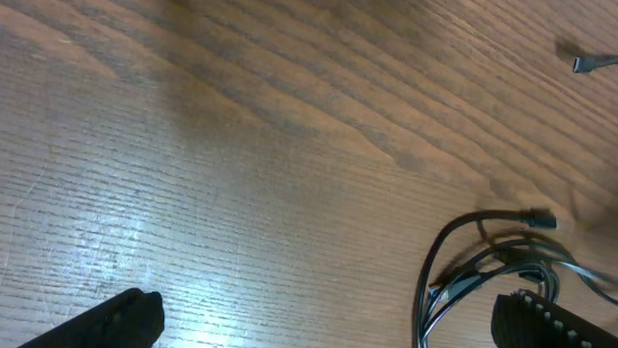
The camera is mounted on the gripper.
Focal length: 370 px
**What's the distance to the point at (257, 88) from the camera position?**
Around 0.201 m

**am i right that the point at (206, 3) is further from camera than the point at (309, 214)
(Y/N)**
N

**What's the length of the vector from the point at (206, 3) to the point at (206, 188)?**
Around 0.095 m

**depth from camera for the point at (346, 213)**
Around 0.231 m

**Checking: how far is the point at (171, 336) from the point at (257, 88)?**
Around 0.153 m

